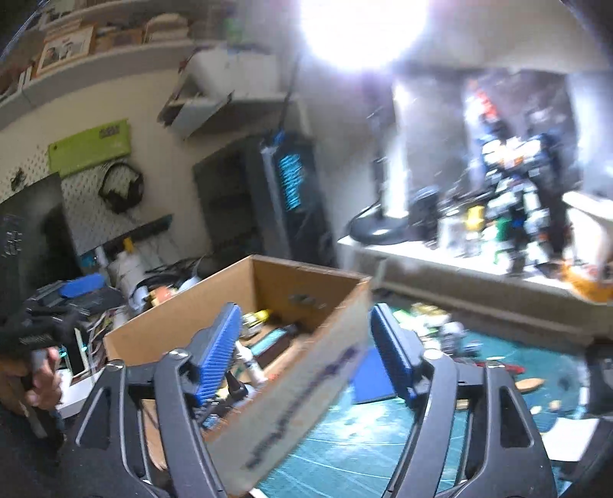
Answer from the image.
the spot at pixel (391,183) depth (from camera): 19.2 inches
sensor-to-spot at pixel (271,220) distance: 21.7 inches
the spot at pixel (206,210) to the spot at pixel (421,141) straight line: 29.3 inches
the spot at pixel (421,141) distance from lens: 15.4 inches
